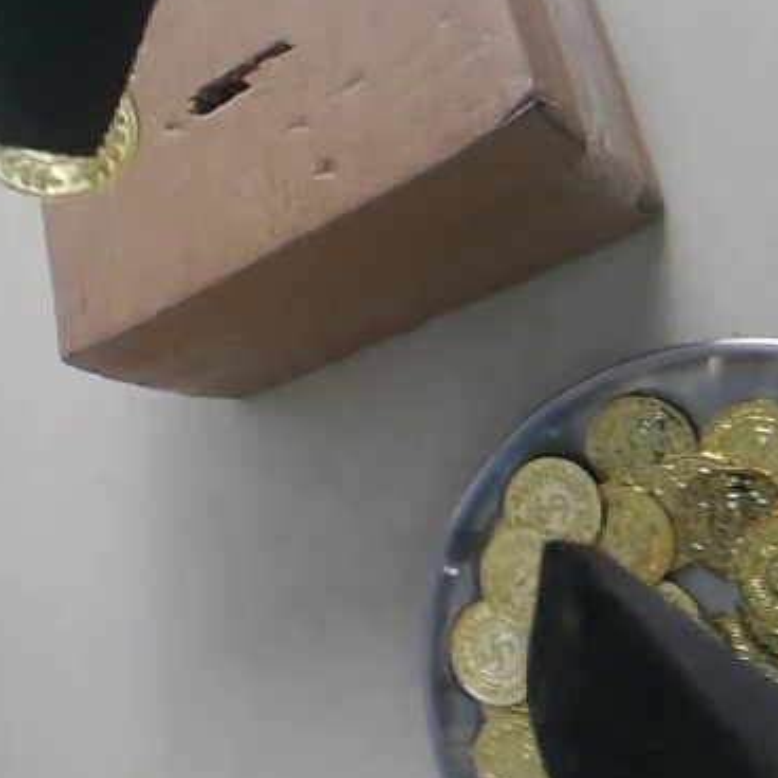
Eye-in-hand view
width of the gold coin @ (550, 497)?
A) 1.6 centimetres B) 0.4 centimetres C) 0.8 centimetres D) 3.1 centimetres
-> D
